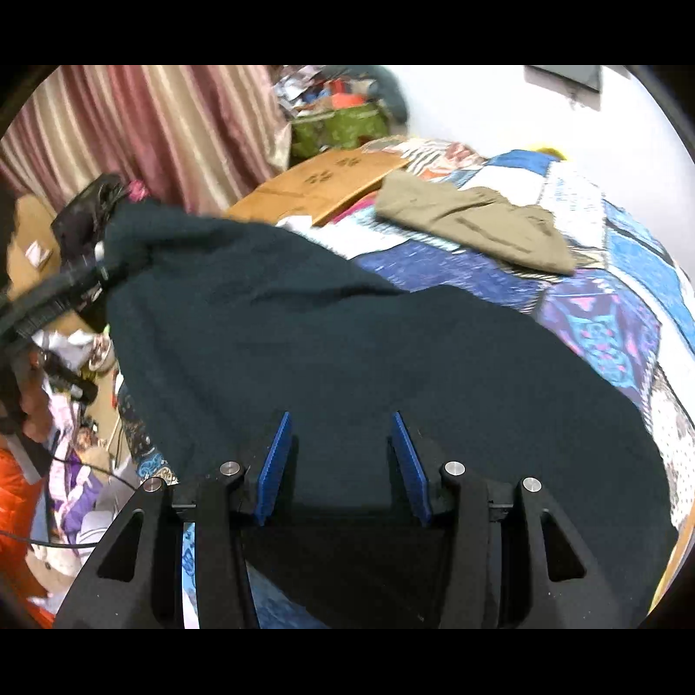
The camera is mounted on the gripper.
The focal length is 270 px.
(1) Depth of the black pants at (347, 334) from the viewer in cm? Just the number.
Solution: 17.6
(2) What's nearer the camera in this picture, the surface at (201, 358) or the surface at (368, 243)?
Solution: surface at (201, 358)
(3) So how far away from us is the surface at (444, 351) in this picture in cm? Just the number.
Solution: 16.1
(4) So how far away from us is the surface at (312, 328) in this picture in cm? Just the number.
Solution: 18.0
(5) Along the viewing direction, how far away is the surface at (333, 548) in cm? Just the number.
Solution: 9.6
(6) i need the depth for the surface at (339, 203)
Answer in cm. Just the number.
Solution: 52.8
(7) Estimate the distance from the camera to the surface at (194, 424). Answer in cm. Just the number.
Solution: 13.8
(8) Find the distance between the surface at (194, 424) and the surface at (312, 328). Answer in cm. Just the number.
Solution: 9.9
